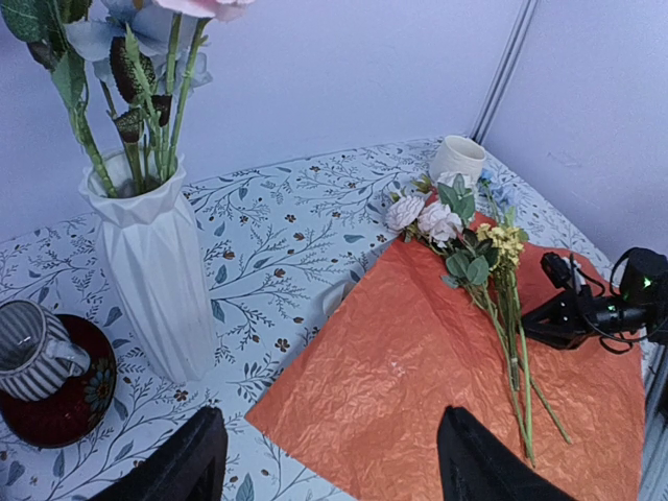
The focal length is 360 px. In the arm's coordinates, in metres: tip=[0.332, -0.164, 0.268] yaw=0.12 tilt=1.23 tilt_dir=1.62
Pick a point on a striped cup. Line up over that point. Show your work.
Striped cup: at (31, 350)
Going straight down, the gripper lands at: (280, 493)
Offset right in the image ≈ -0.260 m
Offset up in the image ≈ 0.075 m
Image right, in the arm's axes = (cos(yaw), sin(yaw)) = (cos(0.12), sin(0.12)) = (0.993, 0.120)
Image up, in the arm's axes = (-sin(yaw), cos(yaw)) = (-0.120, 0.993)
Move = offset right * image right + offset up * image up = -0.260 * (0.993, 0.120) + 0.075 * (-0.120, 0.993) = (-0.267, 0.043) m
Goal = tip + move = (0.332, -0.164) + (-0.267, 0.043) = (0.065, -0.121) m
Length of the move = sqrt((-0.267)^2 + 0.043^2) = 0.270 m
Lined up before moving (within 0.02 m)? 0.270 >= 0.02, so no
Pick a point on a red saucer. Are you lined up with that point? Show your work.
Red saucer: at (63, 407)
Going straight down, the gripper lands at: (280, 493)
Offset right in the image ≈ -0.235 m
Offset up in the image ≈ 0.041 m
Image right, in the arm's axes = (cos(yaw), sin(yaw)) = (cos(0.12), sin(0.12)) = (0.993, 0.120)
Image up, in the arm's axes = (-sin(yaw), cos(yaw)) = (-0.120, 0.993)
Move = offset right * image right + offset up * image up = -0.235 * (0.993, 0.120) + 0.041 * (-0.120, 0.993) = (-0.238, 0.013) m
Goal = tip + move = (0.332, -0.164) + (-0.238, 0.013) = (0.094, -0.151) m
Length of the move = sqrt((-0.238)^2 + 0.013^2) = 0.238 m
Lined up (within 0.02 m)? 0.238 >= 0.02, so no
